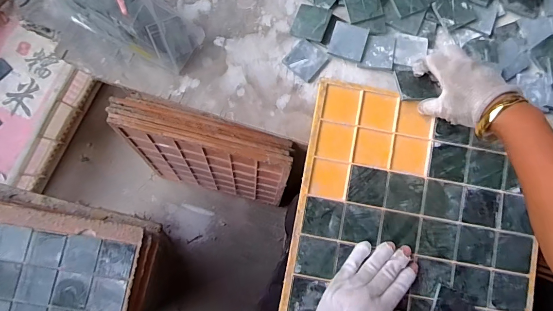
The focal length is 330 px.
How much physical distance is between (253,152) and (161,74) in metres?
0.20

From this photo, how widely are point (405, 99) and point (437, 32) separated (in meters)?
0.13

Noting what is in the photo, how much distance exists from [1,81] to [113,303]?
2.220ft

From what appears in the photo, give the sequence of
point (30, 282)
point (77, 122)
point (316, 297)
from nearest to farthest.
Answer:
point (316, 297) < point (30, 282) < point (77, 122)

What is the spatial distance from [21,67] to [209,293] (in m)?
0.74

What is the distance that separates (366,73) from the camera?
1.548 feet

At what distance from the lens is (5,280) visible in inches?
18.27

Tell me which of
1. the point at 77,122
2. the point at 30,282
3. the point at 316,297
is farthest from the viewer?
the point at 77,122

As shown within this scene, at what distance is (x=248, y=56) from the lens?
0.47 meters

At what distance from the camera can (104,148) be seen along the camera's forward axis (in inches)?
34.51

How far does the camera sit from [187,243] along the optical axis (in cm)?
86.8

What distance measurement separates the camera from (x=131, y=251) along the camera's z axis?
49.6 cm

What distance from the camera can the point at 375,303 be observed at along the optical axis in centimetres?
38.7

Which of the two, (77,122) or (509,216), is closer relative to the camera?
(509,216)

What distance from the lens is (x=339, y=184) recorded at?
1.456ft

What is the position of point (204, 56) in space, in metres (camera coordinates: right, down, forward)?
(-0.101, -0.143, 0.472)

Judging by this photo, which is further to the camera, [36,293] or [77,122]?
[77,122]

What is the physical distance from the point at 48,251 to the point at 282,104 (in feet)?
1.27

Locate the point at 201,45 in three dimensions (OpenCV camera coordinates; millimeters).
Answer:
(-106, -158, 473)

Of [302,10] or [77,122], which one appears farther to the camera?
[77,122]

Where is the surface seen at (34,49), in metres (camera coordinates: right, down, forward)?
(-0.615, -0.273, 0.859)

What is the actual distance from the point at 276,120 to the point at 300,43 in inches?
4.64

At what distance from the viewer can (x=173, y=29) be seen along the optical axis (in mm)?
436
